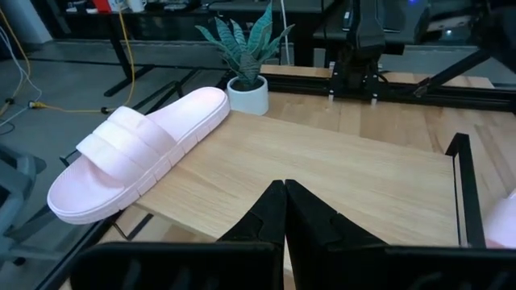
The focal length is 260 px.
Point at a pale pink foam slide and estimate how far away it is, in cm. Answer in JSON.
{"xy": [137, 145], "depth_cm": 28.4}
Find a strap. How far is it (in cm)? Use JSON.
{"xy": [124, 117], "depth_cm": 29.8}
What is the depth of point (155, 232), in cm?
42.6
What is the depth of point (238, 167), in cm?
31.8
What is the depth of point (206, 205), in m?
0.28
